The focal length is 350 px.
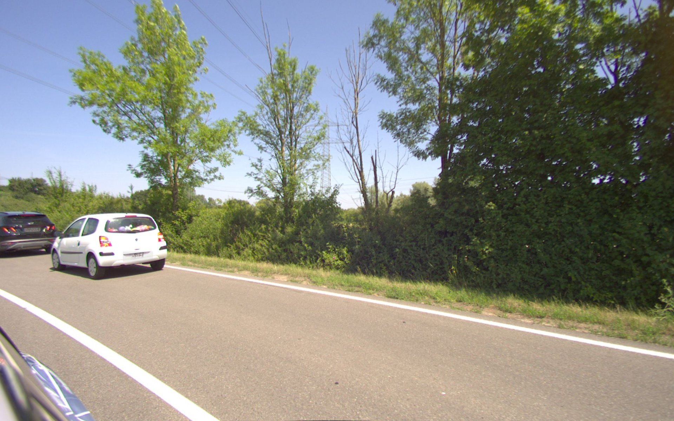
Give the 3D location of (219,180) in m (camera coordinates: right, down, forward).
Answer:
(-5.53, -1.39, 17.26)

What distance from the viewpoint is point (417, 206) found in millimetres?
8398

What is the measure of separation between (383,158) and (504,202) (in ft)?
12.4

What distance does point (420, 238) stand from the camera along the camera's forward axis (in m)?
8.37

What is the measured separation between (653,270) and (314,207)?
8.49 meters

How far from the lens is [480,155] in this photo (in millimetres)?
7277

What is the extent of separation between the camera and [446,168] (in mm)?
7792

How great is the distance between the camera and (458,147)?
7.25 m

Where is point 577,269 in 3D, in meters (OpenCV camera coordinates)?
(3.98, 0.96, 5.68)

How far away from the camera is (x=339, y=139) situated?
10.5 m

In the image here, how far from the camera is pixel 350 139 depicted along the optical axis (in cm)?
1020

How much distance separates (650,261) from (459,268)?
2.87 meters

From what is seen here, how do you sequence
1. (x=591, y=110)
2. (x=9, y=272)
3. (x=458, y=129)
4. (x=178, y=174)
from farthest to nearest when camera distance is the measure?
1. (x=178, y=174)
2. (x=9, y=272)
3. (x=458, y=129)
4. (x=591, y=110)

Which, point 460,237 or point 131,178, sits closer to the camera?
point 460,237

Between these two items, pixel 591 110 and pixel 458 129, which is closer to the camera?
pixel 591 110

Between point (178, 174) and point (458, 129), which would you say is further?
point (178, 174)

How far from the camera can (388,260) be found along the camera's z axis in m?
8.09

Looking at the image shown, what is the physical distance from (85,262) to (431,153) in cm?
858

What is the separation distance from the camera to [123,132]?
1424cm

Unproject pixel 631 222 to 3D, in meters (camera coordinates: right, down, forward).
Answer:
(4.74, 0.20, 5.54)

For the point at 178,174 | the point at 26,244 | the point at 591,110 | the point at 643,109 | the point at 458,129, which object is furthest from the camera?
the point at 178,174

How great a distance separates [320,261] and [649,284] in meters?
6.63

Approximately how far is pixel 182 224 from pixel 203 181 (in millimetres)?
1932
